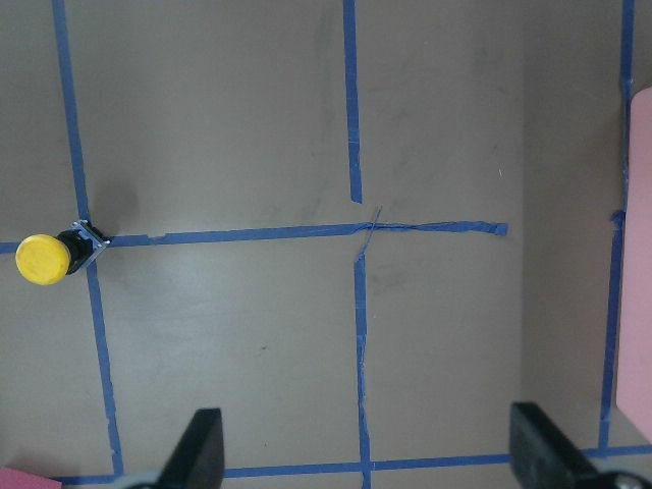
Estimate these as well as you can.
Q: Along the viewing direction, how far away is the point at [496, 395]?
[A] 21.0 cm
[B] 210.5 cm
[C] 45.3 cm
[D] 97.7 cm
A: C
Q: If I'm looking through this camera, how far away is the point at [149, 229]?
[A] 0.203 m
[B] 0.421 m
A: B
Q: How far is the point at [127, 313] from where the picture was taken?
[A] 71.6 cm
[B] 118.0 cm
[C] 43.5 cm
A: C
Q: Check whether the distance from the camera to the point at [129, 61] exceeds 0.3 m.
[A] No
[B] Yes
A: B
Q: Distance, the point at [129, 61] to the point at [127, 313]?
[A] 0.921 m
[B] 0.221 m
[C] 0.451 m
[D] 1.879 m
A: B
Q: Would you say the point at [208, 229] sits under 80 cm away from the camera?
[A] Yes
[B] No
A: A
